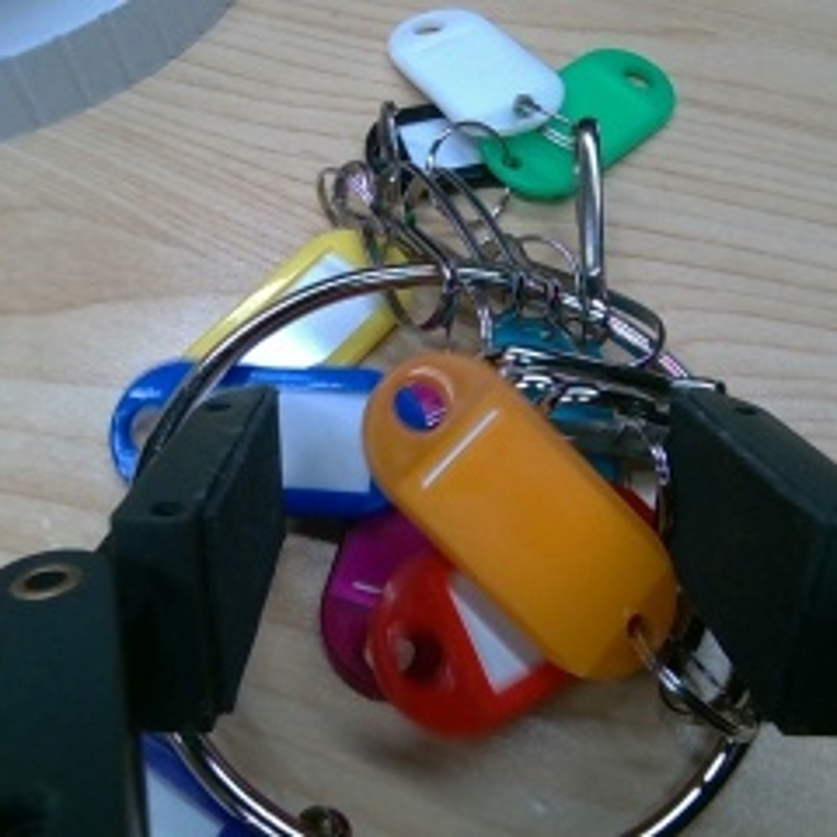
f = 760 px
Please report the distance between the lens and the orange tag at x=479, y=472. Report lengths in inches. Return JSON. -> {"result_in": 3.5}
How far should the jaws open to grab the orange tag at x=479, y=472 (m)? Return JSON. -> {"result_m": 0.019}
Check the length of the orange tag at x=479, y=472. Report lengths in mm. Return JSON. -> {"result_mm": 40}
